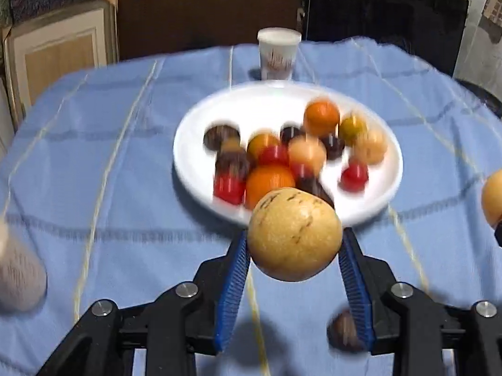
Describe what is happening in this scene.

A black and blue gripper is holding a round, yellowish fruit over a table covered with a blue cloth. Beyond it is a white plate piled with red, orange, yellow and dark fruits, with a cup behind the plate. Another dark round item lies on the cloth near the gripper.

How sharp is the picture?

Slightly soft and blurry

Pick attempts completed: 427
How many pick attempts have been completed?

427 pick attempts have been completed.

Judging by the image, how wide do you think the object located at 295,234 is, in centimetres?

3.5 centimetres.

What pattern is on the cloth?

Thin yellowish lines and darker bands

